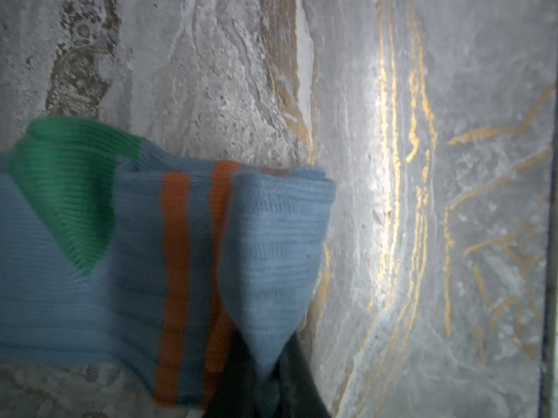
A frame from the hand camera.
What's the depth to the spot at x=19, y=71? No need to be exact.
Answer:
10 centimetres.
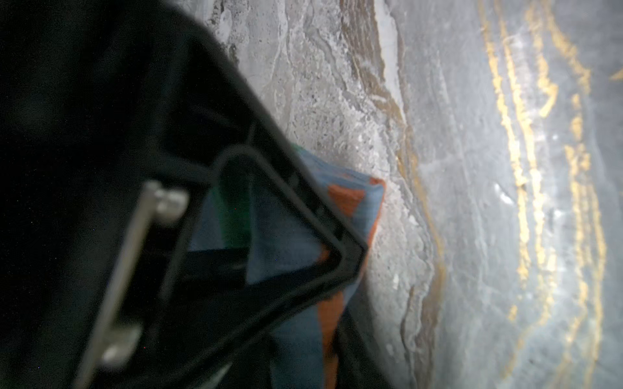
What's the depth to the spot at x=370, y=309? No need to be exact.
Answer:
9 centimetres.
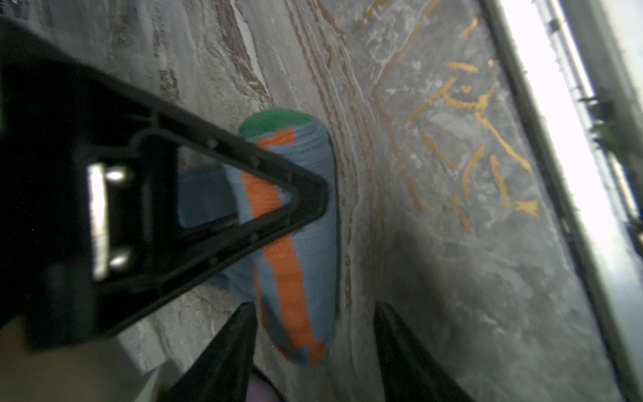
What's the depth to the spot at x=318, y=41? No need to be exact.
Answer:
10 centimetres.
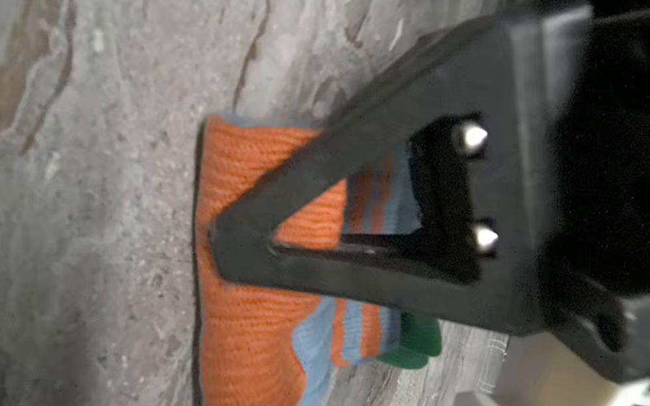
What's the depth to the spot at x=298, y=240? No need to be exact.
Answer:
12 centimetres.
